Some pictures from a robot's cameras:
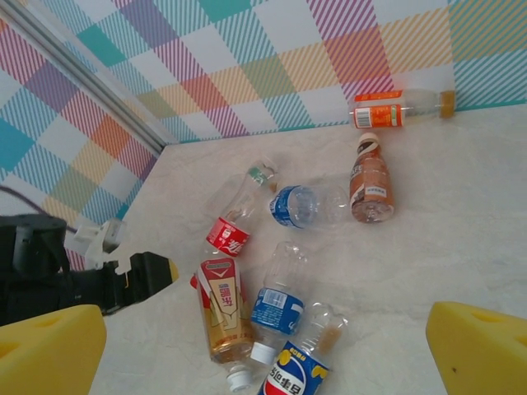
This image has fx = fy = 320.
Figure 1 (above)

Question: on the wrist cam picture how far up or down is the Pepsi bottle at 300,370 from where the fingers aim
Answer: 258 millimetres down

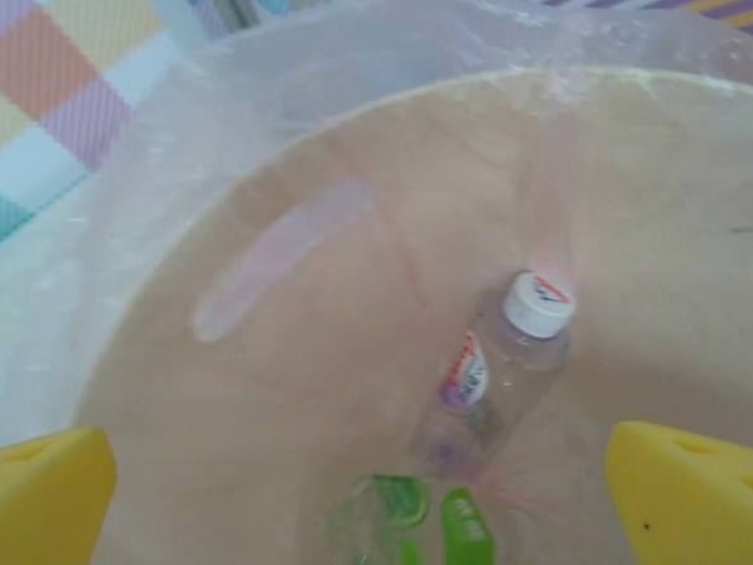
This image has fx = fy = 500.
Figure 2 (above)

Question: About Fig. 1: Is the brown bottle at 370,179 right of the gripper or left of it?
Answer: Right

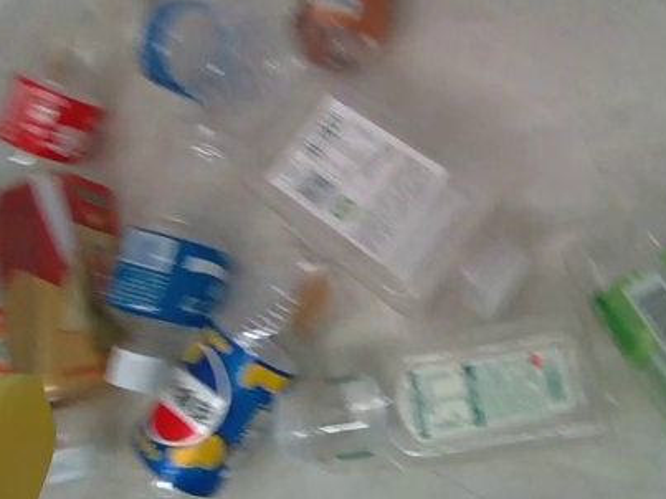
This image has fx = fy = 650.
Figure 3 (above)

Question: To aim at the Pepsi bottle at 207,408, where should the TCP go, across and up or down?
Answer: 81 millimetres left; 186 millimetres down

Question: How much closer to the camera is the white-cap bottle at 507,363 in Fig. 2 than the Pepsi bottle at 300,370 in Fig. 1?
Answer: 94 millimetres

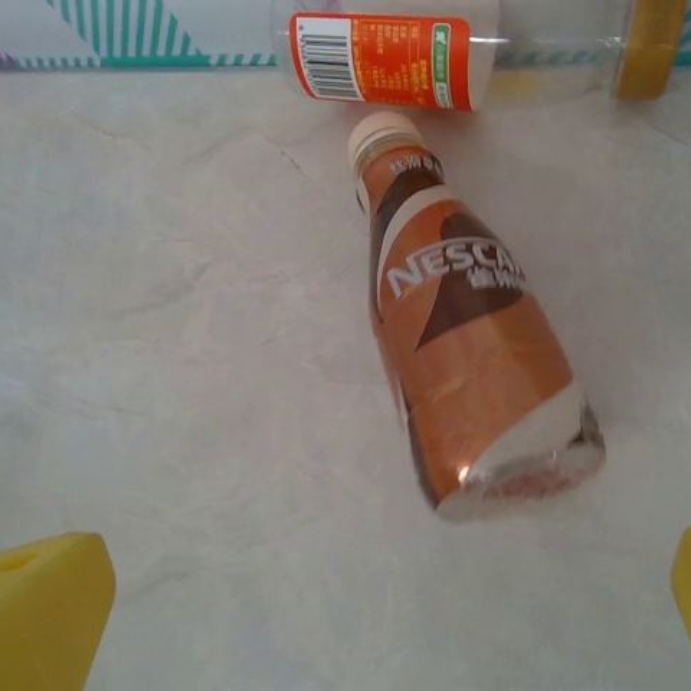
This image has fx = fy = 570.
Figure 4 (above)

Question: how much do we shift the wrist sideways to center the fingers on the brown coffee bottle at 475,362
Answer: 25 millimetres right

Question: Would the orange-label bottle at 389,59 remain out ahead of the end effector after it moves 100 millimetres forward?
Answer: Yes

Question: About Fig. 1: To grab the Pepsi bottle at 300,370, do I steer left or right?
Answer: Right

